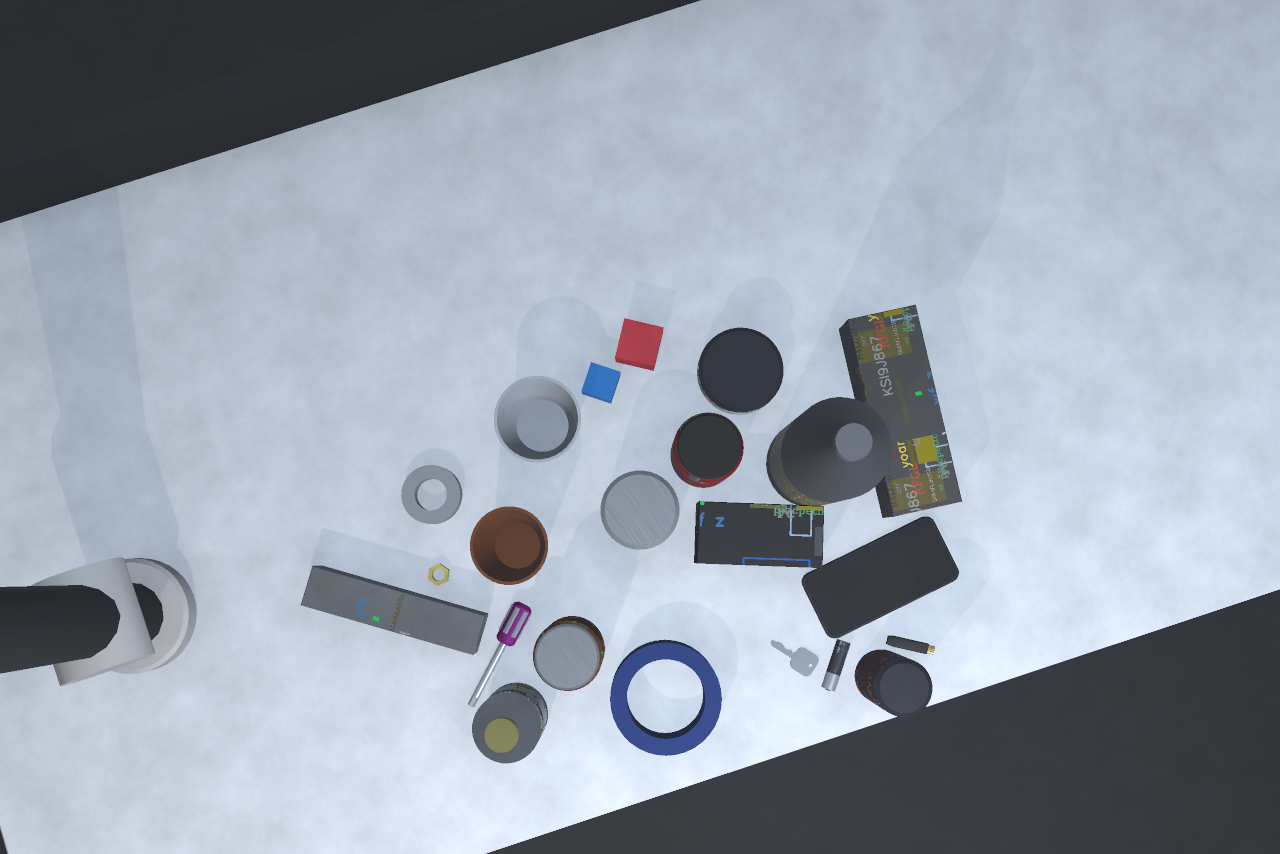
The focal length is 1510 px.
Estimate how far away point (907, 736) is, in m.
2.381
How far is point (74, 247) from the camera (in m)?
1.541
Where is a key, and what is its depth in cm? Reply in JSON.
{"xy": [799, 658], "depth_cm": 150.6}
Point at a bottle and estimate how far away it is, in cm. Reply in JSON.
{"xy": [830, 453], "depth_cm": 124.2}
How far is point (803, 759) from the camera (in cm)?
237.8
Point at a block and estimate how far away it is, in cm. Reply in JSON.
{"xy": [639, 344], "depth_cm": 149.4}
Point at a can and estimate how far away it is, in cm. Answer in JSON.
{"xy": [639, 510], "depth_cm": 141.1}
